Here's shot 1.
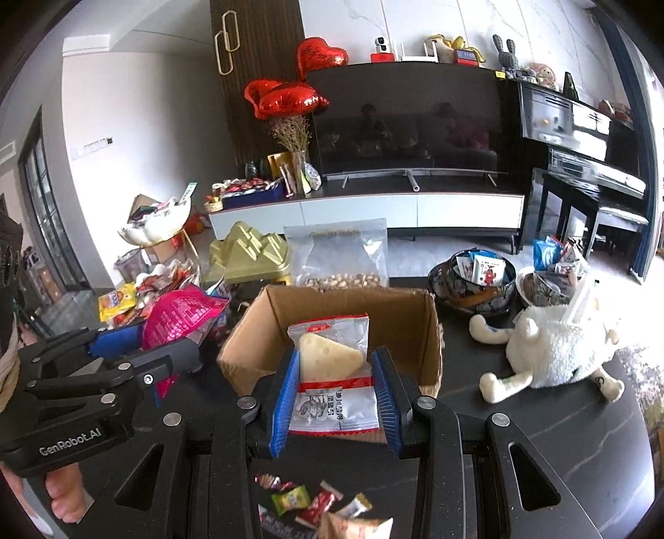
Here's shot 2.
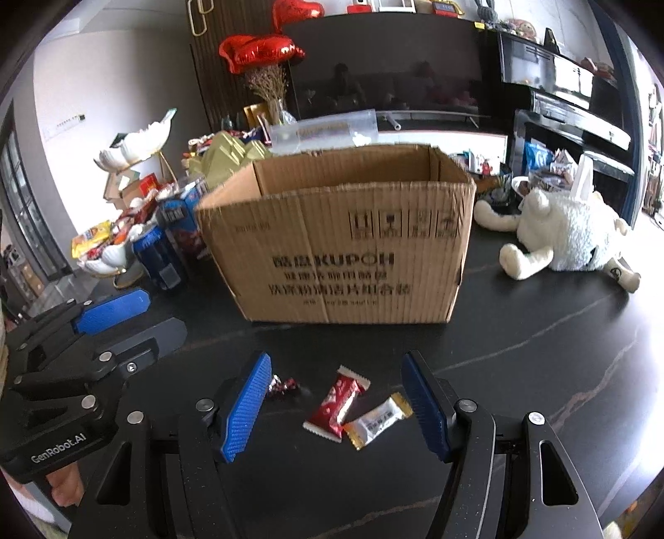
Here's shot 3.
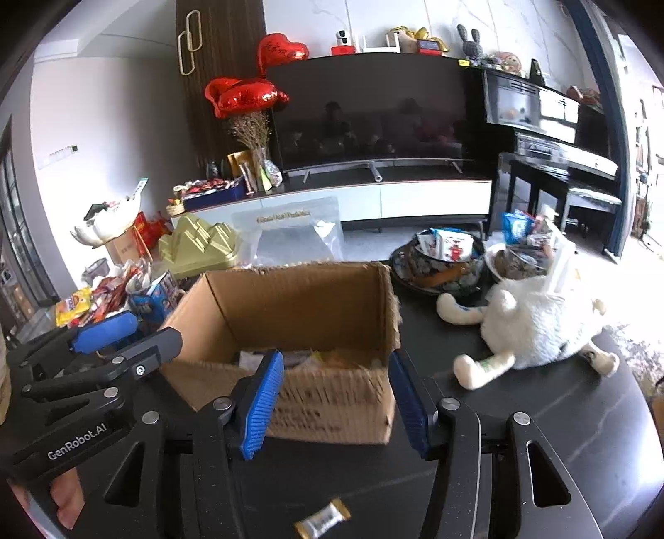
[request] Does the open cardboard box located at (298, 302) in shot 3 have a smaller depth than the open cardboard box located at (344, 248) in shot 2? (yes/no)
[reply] No
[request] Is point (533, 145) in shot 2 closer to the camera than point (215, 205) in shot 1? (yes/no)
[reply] Yes
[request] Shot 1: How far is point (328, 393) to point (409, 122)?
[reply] 1611 millimeters
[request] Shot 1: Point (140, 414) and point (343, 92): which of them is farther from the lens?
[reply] Point (343, 92)
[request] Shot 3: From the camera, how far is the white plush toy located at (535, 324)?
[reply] 253 millimeters
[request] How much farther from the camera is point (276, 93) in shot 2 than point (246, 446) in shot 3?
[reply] 1130 millimeters
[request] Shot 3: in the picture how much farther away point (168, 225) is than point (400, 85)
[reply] 1180 millimeters
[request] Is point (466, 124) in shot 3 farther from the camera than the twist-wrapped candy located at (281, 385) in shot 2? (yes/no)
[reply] Yes
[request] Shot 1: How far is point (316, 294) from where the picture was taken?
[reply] 355 millimeters
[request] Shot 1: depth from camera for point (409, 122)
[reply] 1267 millimeters
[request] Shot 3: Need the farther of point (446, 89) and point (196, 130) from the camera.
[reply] Point (196, 130)
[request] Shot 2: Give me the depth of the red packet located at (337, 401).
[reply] 200 millimeters
